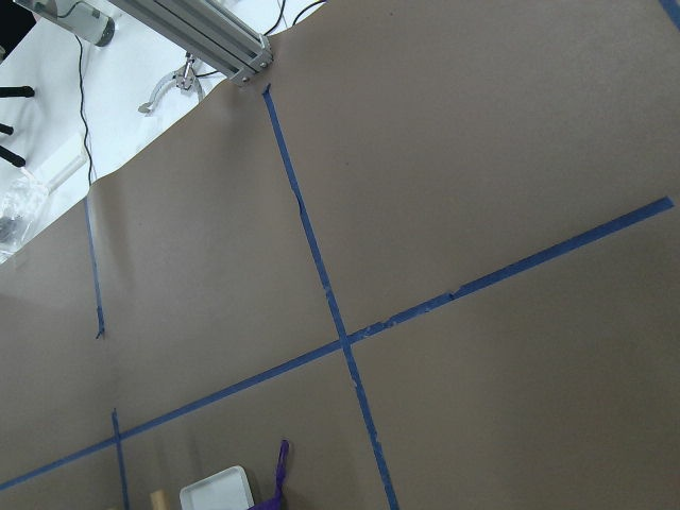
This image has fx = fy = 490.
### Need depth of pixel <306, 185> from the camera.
Around 58.6 centimetres

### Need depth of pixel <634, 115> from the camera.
Around 41.2 centimetres

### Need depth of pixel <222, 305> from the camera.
Around 63.0 centimetres

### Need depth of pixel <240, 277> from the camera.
Around 62.0 centimetres

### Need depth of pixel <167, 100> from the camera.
Around 91.6 centimetres

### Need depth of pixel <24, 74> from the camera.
Around 124.7 centimetres

